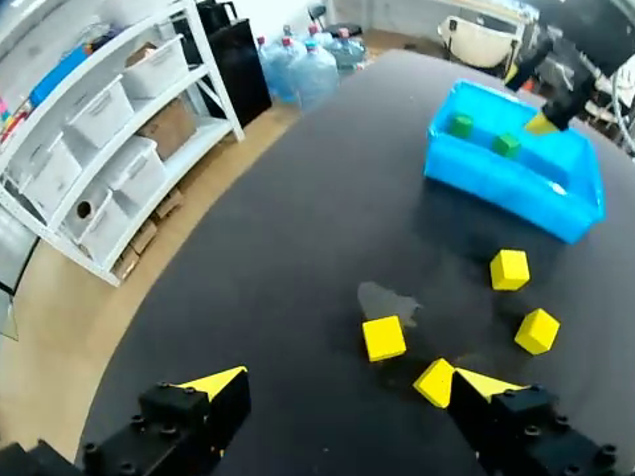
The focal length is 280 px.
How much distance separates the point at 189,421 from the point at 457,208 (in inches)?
12.60

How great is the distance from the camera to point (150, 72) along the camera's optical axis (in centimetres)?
92.7

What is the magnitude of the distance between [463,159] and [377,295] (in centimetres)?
17.5

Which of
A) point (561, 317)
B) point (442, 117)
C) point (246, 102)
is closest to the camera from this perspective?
point (561, 317)

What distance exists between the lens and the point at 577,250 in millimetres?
238

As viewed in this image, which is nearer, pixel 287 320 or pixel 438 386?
pixel 438 386

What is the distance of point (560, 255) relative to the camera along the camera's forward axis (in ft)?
0.787

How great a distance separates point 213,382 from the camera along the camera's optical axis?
0.086 metres

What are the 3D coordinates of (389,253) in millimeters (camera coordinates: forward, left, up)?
(278, -73, -15)

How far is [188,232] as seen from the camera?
4.266ft

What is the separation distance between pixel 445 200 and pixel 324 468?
0.312 m

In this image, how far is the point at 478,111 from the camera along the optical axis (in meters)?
0.340

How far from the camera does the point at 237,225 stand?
12.87 inches

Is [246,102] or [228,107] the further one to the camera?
[246,102]

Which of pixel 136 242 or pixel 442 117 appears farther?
pixel 136 242

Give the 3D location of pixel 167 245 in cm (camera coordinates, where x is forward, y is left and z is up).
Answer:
(128.1, 77.1, -1.6)

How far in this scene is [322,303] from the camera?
0.855 feet

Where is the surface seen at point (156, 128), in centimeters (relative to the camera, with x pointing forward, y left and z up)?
(120.0, 84.3, 58.6)

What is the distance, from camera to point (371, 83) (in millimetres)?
465

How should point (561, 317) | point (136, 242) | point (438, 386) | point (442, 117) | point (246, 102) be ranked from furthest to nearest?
point (246, 102)
point (136, 242)
point (442, 117)
point (561, 317)
point (438, 386)

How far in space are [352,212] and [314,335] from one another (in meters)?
0.142

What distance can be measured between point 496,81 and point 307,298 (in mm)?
612
